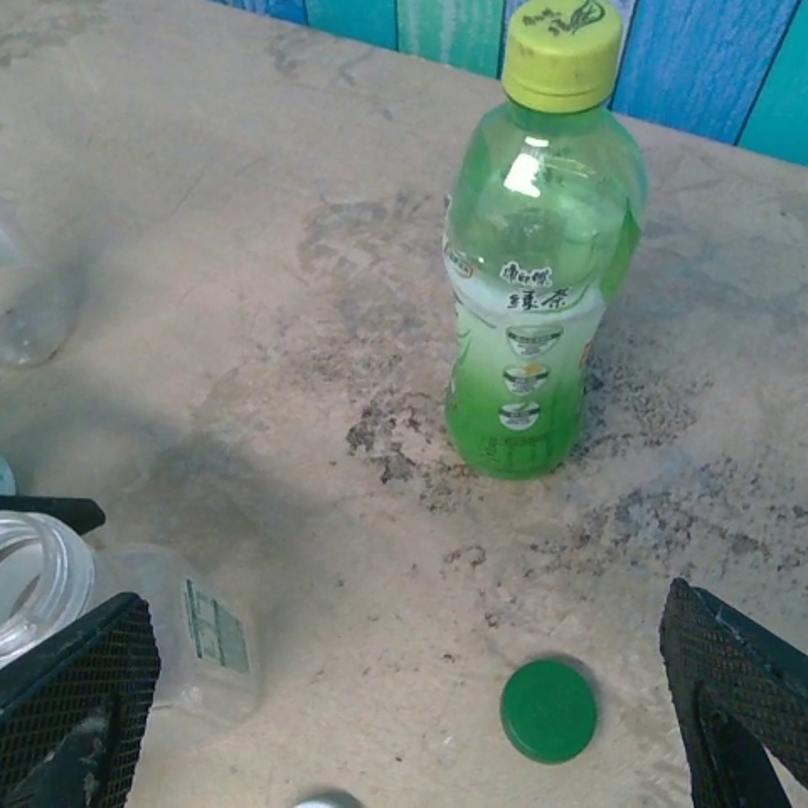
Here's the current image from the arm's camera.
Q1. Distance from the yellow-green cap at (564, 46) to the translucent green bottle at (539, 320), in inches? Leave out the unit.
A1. 3.3

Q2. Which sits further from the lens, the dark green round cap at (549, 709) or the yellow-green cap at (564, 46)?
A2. dark green round cap

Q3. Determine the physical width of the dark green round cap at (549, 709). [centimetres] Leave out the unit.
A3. 4.1

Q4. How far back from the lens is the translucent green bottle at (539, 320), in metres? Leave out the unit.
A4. 0.217

